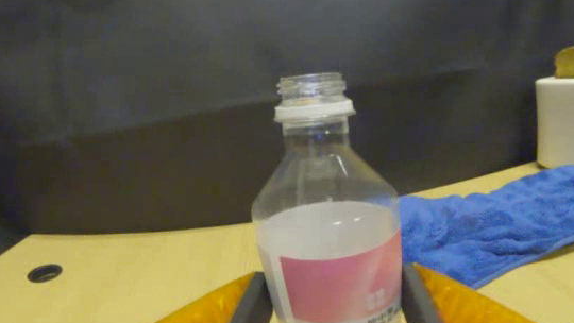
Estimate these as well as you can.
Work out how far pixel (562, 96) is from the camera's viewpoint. 37.1 centimeters
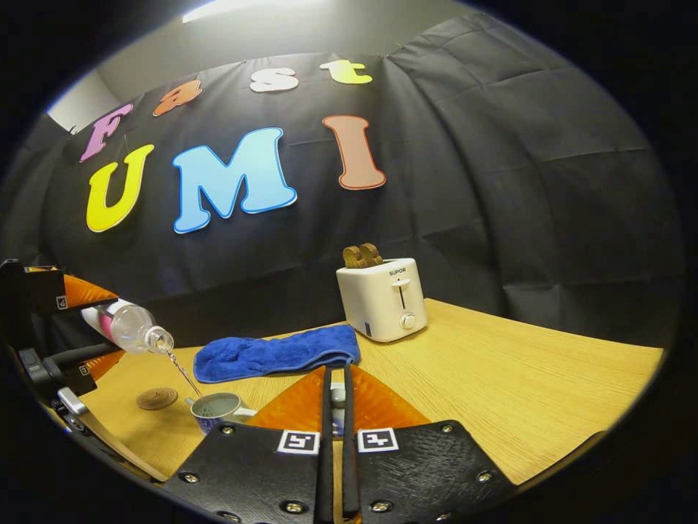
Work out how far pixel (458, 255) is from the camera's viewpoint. 66.2 centimeters
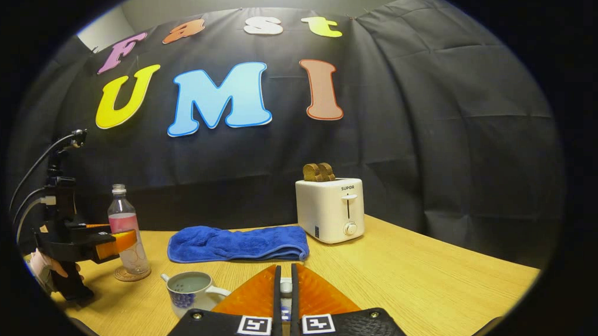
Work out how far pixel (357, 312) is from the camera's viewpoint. 5.9 centimeters
